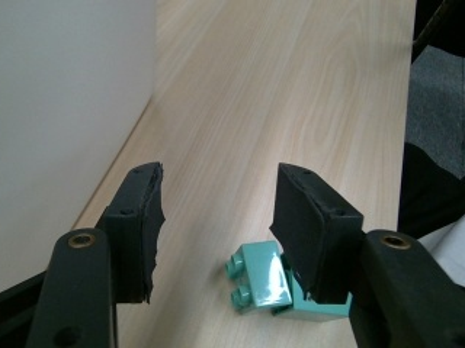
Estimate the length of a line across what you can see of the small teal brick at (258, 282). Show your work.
True size: about 3.1 cm
Edge pixels: (251, 244), (263, 308)
Apparent size = sqrt((263 - 251)^2 + (308 - 244)^2) = 65 px
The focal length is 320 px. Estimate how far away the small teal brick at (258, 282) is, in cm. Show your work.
Depth = focal length * true size / apparent size = 320 * 3.1 / 65 = 15.3 cm
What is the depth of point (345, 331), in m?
0.175
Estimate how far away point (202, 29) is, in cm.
29.5
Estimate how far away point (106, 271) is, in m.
0.061
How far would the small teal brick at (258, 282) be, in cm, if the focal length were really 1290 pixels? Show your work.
Depth = focal length * true size / apparent size = 1290 * 3.1 / 65 = 61.5 cm
